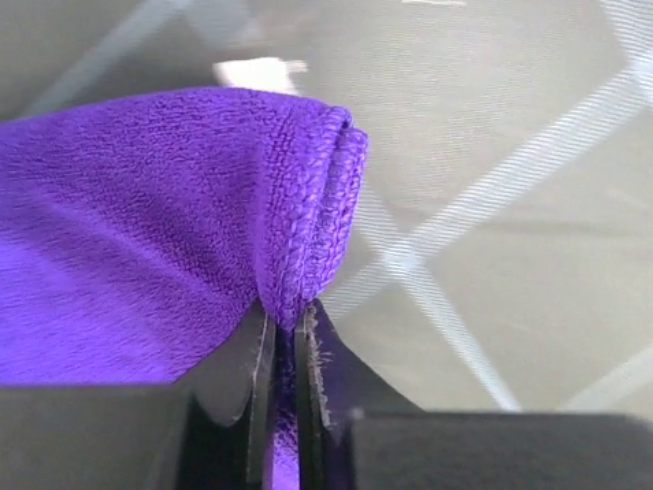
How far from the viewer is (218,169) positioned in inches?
5.21

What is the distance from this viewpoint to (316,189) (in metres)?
0.117

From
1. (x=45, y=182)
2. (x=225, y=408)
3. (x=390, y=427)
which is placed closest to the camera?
(x=390, y=427)

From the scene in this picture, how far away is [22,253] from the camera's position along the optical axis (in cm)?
14.5

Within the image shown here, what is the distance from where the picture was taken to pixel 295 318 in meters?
0.118

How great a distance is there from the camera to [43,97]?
0.151 meters

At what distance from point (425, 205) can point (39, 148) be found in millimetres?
121

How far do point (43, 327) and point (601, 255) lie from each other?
19.5cm

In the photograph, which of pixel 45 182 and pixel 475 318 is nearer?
pixel 45 182

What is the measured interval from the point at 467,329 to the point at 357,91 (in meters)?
0.100

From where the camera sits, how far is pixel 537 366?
220 millimetres

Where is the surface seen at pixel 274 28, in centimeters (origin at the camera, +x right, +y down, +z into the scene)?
(-1.5, -6.4, 15.7)

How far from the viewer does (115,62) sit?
0.498 ft

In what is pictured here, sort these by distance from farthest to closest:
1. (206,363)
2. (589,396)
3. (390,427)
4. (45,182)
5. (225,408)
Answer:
(589,396)
(45,182)
(206,363)
(225,408)
(390,427)

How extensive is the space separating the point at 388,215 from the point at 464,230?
1.14 inches

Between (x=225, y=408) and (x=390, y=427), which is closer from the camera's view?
(x=390, y=427)

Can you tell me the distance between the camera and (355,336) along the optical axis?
0.200 m

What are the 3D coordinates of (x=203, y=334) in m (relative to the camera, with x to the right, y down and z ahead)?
(-0.034, 0.025, 0.148)

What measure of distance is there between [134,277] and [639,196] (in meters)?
0.177

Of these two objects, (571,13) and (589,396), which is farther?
(589,396)

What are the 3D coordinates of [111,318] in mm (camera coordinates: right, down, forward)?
(-61, 21, 149)

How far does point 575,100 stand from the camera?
18.2cm

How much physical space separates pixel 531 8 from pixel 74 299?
0.534 ft
